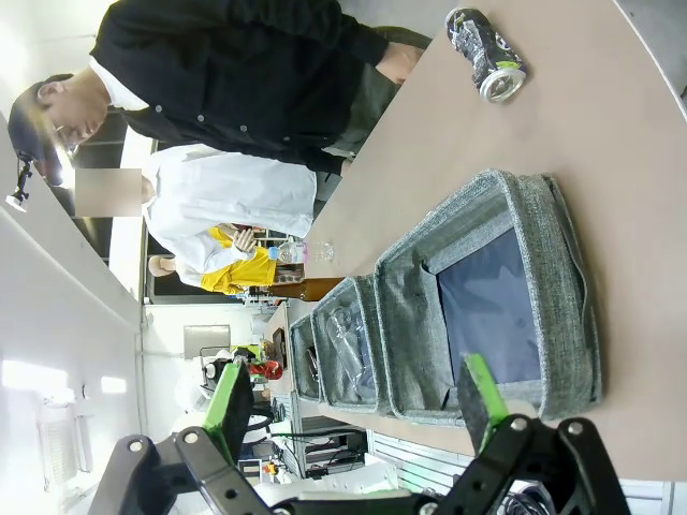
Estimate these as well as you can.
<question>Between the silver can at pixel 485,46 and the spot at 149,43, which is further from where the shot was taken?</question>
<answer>spot at 149,43</answer>
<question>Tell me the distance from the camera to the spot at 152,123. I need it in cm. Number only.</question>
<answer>72.7</answer>
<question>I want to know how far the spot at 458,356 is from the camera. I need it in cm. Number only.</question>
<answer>48.2</answer>
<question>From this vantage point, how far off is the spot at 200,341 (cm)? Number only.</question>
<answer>524.3</answer>
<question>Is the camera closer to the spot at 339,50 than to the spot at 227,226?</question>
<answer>Yep.</answer>
